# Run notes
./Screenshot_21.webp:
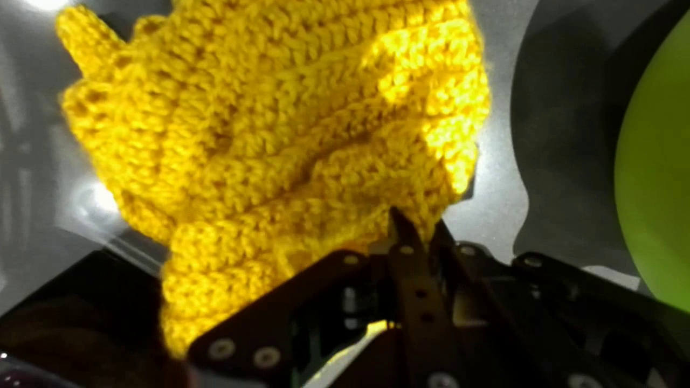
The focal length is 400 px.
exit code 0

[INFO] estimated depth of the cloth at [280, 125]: 6 in
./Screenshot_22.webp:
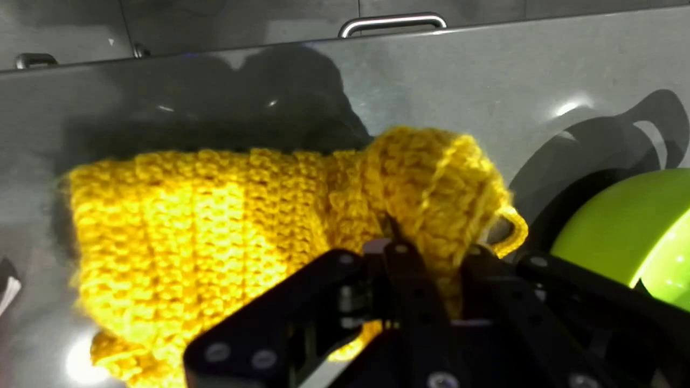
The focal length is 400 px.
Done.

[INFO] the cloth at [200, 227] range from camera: 7 in
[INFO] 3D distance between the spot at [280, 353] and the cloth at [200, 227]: 4 in
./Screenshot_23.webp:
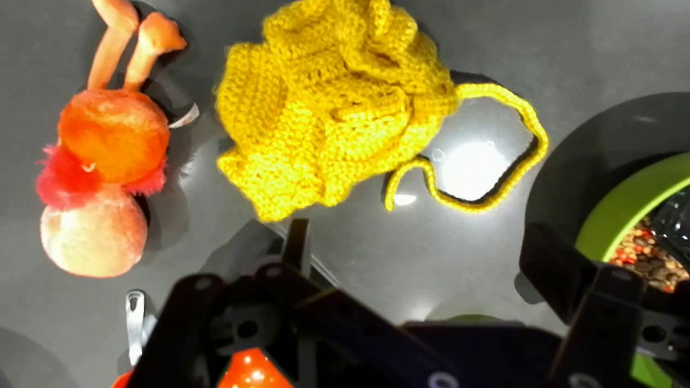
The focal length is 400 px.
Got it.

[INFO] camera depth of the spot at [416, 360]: 3 in
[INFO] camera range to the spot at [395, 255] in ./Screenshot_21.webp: 5 in
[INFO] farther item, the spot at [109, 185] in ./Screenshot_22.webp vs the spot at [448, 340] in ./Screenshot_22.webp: The spot at [109, 185] in ./Screenshot_22.webp
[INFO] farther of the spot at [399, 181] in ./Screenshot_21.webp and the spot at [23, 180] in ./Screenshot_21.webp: The spot at [23, 180] in ./Screenshot_21.webp
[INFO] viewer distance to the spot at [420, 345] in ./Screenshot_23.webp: 3 in
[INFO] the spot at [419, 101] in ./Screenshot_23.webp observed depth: 11 in
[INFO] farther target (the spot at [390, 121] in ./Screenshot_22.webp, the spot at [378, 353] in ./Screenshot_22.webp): The spot at [390, 121] in ./Screenshot_22.webp
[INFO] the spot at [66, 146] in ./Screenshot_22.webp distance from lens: 7 in
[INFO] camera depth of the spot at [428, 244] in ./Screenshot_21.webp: 6 in
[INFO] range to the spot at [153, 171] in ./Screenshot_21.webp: 6 in
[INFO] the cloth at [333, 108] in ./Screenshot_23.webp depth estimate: 11 in
